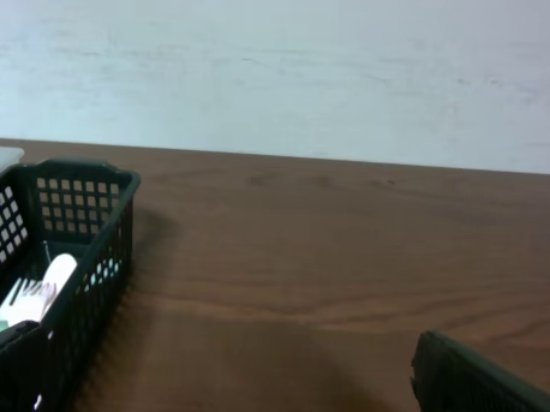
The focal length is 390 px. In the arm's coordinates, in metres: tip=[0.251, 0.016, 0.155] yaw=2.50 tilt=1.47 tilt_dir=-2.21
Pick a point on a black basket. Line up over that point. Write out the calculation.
Black basket: at (52, 210)
Going straight down, the gripper lands: below the picture
Error right in the picture ≈ -0.175 m
Error up in the picture ≈ 0.263 m
Picture right, in the arm's axes = (cos(yaw), sin(yaw)) = (cos(2.50), sin(2.50)) = (-0.801, 0.598)
Picture up, in the arm's axes = (-sin(yaw), cos(yaw)) = (-0.598, -0.801)
Move = error right × picture right + error up × picture up = -0.175 × (-0.801, 0.598) + 0.263 × (-0.598, -0.801) = (-0.017, -0.315) m
New position = tip + move = (0.251, 0.016) + (-0.017, -0.315) = (0.234, -0.299) m
Length of the move = √((-0.017)² + (-0.315)²) = 0.315 m
Lined up before moving (within 0.02 m)? 0.315 ≥ 0.02, so no
